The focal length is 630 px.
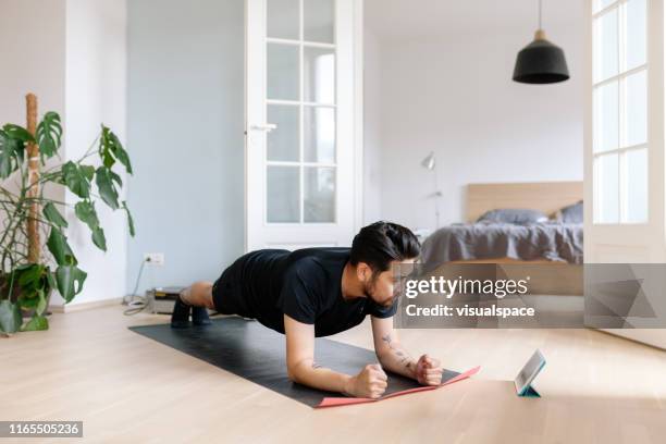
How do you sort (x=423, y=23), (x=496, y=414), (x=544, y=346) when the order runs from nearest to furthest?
(x=496, y=414), (x=544, y=346), (x=423, y=23)

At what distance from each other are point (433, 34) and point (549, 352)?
5.49 meters

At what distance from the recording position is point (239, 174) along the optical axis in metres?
4.54

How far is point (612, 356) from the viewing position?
2773mm

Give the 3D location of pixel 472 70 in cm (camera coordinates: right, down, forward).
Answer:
(170, -184, 760)

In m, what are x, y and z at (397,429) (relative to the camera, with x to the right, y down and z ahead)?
(0.17, 0.56, 1.68)

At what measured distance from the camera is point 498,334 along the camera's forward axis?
3.38m

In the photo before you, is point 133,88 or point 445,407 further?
point 133,88

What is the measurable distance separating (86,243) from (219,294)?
6.43ft

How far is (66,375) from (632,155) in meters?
2.87

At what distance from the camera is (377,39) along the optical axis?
25.1ft

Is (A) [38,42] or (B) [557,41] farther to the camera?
(B) [557,41]

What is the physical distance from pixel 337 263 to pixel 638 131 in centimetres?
199

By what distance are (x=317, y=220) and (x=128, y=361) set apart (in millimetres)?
1827

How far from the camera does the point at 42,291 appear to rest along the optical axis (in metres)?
3.40

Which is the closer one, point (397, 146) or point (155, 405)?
point (155, 405)

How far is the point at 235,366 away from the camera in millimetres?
2471

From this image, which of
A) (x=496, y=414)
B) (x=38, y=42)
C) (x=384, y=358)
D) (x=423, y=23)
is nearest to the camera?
(x=496, y=414)

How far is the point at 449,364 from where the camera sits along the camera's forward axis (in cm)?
257

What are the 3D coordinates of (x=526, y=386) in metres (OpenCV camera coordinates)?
(0.62, 0.53, 2.01)

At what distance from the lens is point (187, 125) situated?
15.0 ft

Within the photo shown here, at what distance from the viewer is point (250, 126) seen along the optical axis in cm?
396

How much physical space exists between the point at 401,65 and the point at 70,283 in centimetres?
559
